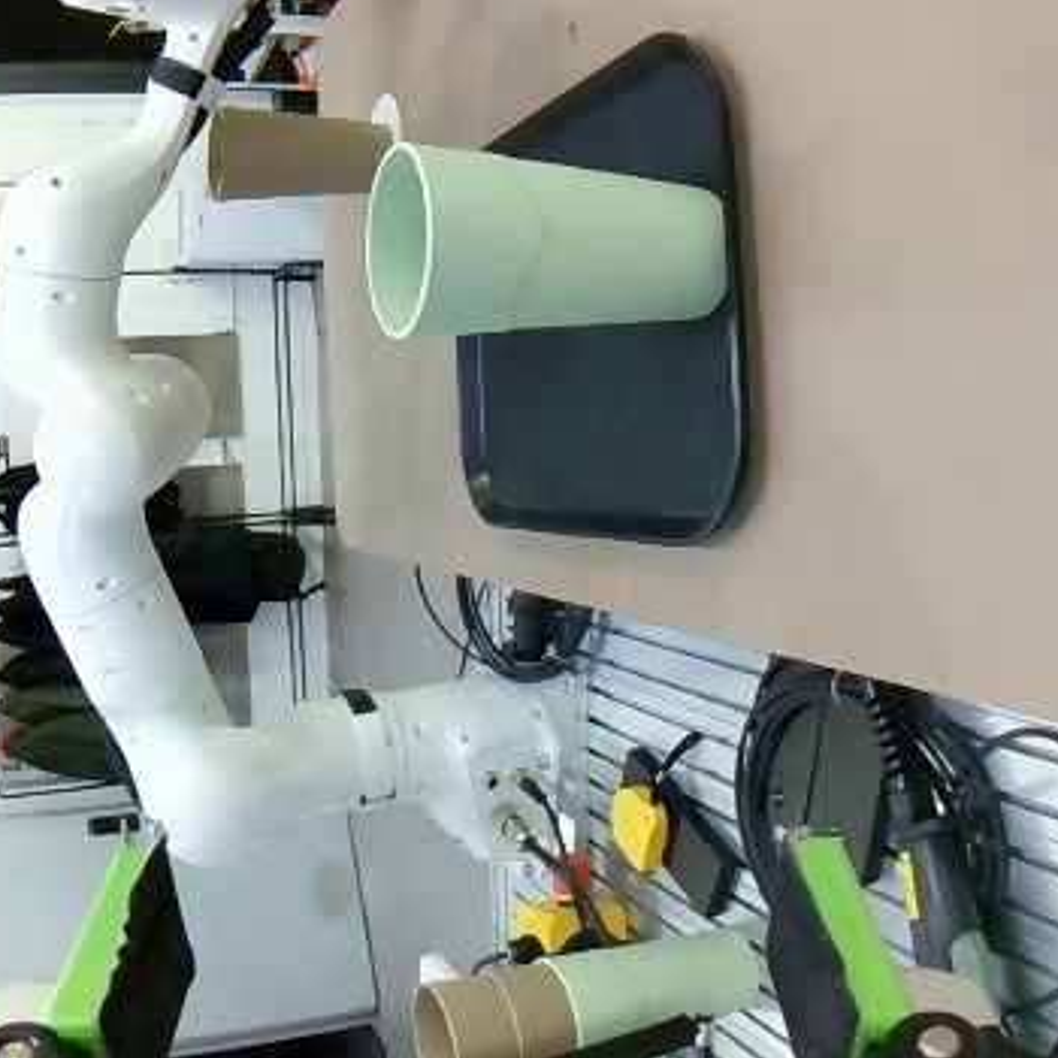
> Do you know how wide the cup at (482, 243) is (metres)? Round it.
0.07 metres.
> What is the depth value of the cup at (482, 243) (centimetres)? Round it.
44 centimetres.
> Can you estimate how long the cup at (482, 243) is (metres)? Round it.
0.17 metres.
